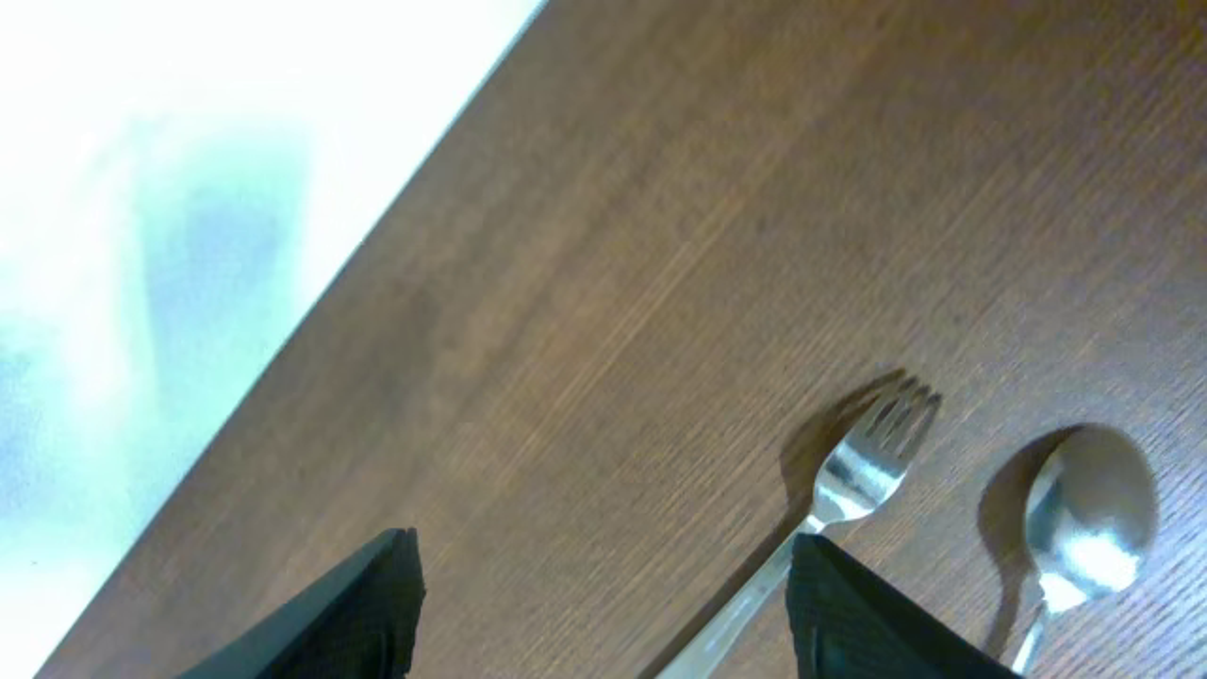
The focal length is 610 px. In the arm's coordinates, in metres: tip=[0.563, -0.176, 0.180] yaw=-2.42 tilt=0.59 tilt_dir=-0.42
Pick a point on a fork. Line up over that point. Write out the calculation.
Fork: at (860, 474)
Going straight down, the gripper lands at: (709, 457)
Gap right in the picture ≈ 0.061 m
Gap up in the picture ≈ -0.005 m
Picture right, in the arm's axes = (cos(yaw), sin(yaw)) = (cos(-2.42), sin(-2.42)) = (-0.751, -0.661)
Picture up, in the arm's axes = (-sin(yaw), cos(yaw)) = (0.661, -0.751)
Move = gap right · picture right + gap up · picture up = 0.061 · (-0.751, -0.661) + (-0.005) · (0.661, -0.751) = (-0.049, -0.037) m
Goal = tip + move = (0.563, -0.176) + (-0.049, -0.037) = (0.514, -0.213) m
Length of the move = √((-0.049)² + (-0.037)²) = 0.061 m
Lined up already (within 0.02 m)? 0.061 ≥ 0.02, so no
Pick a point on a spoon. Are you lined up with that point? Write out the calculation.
Spoon: at (1091, 500)
Going straight down, the gripper lands at: (709, 457)
Gap right in the picture ≈ 0.141 m
Gap up in the picture ≈ -0.011 m
Picture right, in the arm's axes = (cos(yaw), sin(yaw)) = (cos(-2.42), sin(-2.42)) = (-0.751, -0.661)
Picture up, in the arm's axes = (-sin(yaw), cos(yaw)) = (0.661, -0.751)
Move = gap right · picture right + gap up · picture up = 0.141 · (-0.751, -0.661) + (-0.011) · (0.661, -0.751) = (-0.113, -0.085) m
Goal = tip + move = (0.563, -0.176) + (-0.113, -0.085) = (0.450, -0.261) m
Length of the move = √((-0.113)² + (-0.085)²) = 0.141 m
Lined up (within 0.02 m)? 0.141 ≥ 0.02, so no
